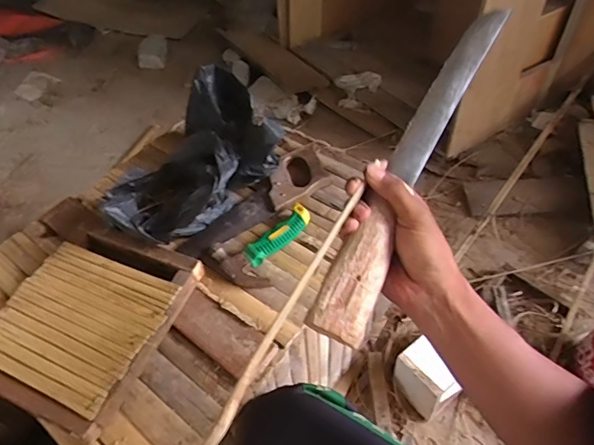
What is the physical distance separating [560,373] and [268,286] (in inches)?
14.13

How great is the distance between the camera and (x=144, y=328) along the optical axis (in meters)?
0.55

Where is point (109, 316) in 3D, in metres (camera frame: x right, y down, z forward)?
(-0.237, 0.119, 0.568)

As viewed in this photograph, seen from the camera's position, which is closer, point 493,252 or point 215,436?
point 215,436

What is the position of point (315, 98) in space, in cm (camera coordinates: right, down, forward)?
(6.9, -45.9, 164.4)

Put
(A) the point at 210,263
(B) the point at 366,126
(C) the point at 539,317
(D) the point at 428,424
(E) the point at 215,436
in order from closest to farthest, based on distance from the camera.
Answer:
(E) the point at 215,436, (A) the point at 210,263, (D) the point at 428,424, (C) the point at 539,317, (B) the point at 366,126

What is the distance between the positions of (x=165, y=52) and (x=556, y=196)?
1626mm

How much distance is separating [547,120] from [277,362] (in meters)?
1.29

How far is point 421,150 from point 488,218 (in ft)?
2.99

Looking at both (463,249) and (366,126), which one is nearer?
(463,249)

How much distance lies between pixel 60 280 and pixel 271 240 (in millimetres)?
291

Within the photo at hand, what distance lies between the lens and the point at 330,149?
816 millimetres

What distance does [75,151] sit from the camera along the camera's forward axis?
1.55 m

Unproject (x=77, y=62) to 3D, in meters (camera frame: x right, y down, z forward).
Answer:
(-1.005, -0.731, 2.022)

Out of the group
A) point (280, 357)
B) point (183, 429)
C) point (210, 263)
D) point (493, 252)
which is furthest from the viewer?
point (493, 252)

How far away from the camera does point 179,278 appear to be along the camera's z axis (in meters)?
0.61

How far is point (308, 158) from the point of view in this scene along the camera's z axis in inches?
30.13

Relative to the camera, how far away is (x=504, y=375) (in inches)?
15.13

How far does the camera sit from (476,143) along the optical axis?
1.48m

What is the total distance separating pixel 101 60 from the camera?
205.3 cm

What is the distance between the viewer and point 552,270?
1109 millimetres

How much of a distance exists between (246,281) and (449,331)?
1.010 feet

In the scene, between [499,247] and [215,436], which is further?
[499,247]
